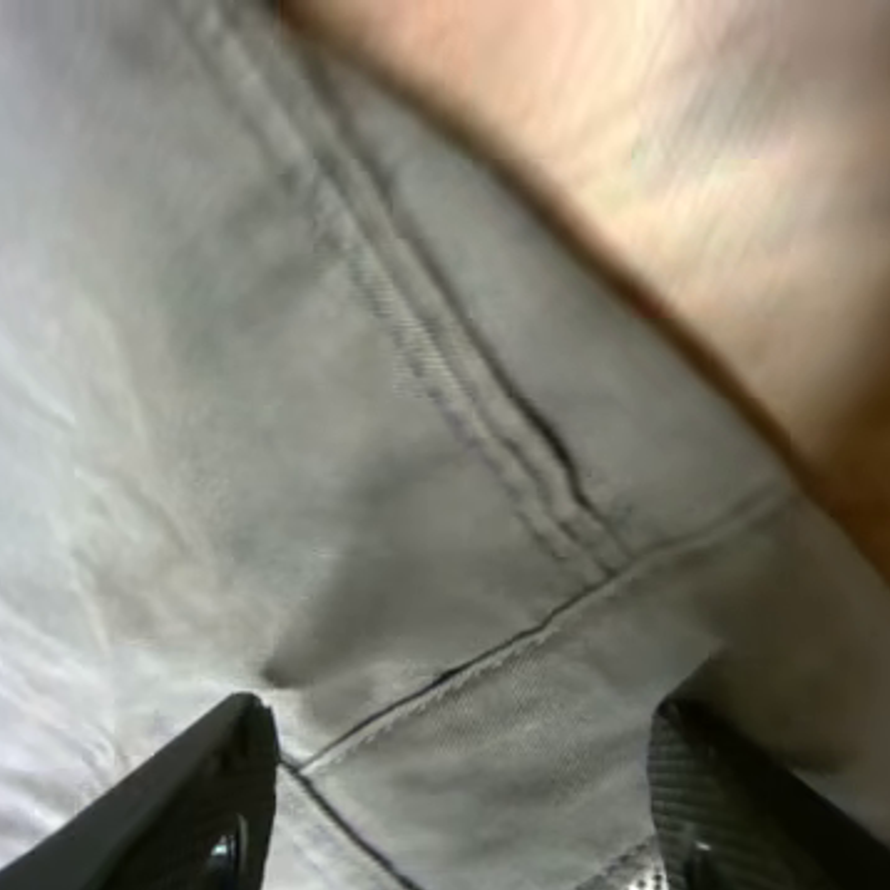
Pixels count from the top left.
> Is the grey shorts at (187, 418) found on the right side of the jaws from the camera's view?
nope
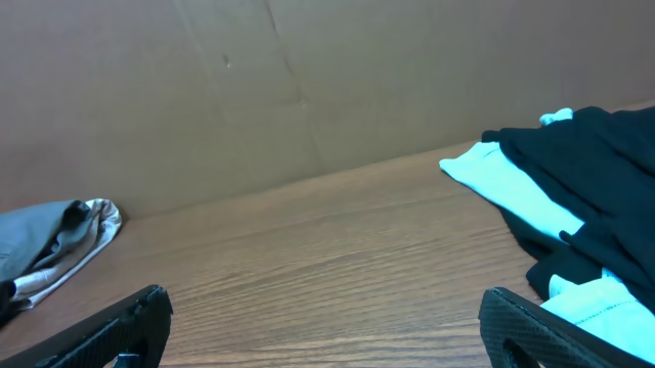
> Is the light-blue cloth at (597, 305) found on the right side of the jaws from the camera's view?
yep
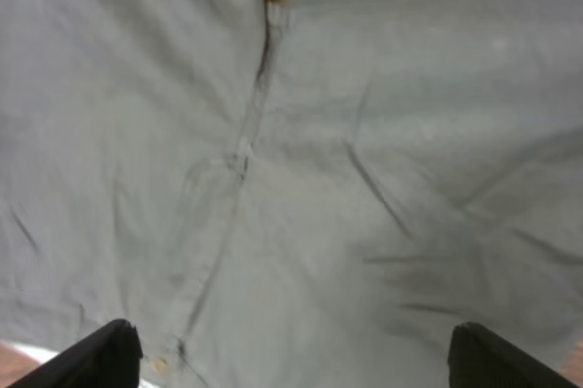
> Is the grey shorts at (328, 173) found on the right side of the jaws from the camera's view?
yep
